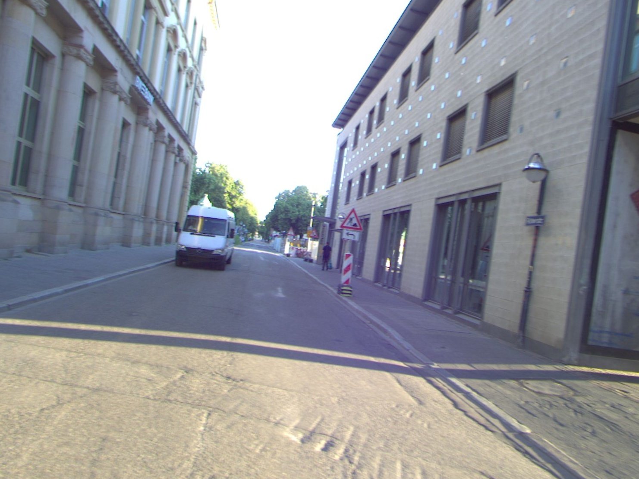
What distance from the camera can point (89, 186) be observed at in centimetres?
1561

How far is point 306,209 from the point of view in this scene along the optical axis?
80149 millimetres

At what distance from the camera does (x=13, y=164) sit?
1019cm

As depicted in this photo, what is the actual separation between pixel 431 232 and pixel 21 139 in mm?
12079

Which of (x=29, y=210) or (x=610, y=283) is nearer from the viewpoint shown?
(x=610, y=283)

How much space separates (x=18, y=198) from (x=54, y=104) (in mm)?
3027

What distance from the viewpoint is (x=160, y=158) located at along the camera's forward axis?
936 inches

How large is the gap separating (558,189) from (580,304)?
85.6 inches

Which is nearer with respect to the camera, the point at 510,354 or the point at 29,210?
the point at 510,354

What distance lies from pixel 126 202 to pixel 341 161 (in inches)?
726

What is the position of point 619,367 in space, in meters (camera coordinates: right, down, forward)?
(5.29, 2.17, 7.29)

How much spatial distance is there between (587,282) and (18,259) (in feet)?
41.3

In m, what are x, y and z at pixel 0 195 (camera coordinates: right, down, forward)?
(-7.16, -0.93, 9.84)

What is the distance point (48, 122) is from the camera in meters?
12.5

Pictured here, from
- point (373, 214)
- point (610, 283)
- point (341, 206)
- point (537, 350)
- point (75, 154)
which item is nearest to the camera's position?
point (610, 283)

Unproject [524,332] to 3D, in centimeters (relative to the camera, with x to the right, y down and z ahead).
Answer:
(403, 177, 821)

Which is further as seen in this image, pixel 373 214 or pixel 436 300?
pixel 373 214

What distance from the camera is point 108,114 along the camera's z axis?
1575cm

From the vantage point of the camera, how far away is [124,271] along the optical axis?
12.5 meters

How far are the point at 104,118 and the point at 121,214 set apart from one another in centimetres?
500

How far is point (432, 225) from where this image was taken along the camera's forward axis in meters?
13.8

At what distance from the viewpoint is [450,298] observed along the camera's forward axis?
1222 centimetres

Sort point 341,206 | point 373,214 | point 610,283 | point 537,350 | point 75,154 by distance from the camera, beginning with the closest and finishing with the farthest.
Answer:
point 610,283, point 537,350, point 75,154, point 373,214, point 341,206
